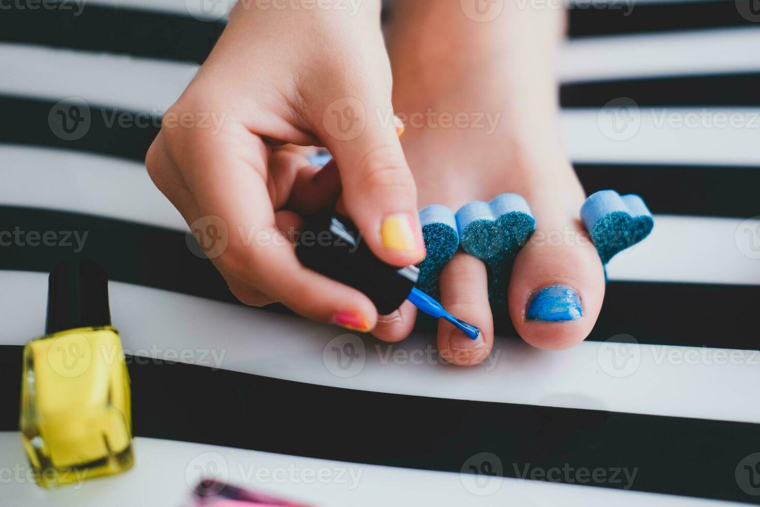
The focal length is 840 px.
est. length of the yellow nail polish bottle seen at 77,383	49 mm
sensor-to-blue foam toe separator seen at 496,237 distance	242 mm
the yellow nail polish bottle seen at 77,383 physical width	24 mm
distance camera to the nail polish brush seen at 364,267	197 mm
